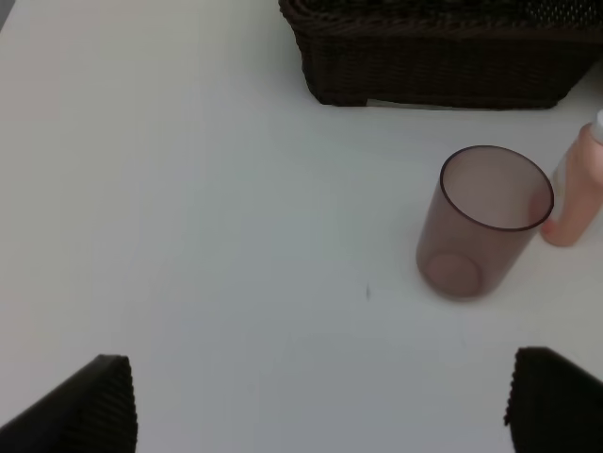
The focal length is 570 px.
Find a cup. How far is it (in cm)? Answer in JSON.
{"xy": [480, 227], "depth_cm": 35.6}
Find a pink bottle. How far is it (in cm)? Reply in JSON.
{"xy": [577, 198], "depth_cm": 43.4}
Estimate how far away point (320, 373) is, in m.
0.395
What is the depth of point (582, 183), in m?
0.422
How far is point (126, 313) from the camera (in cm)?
41.6
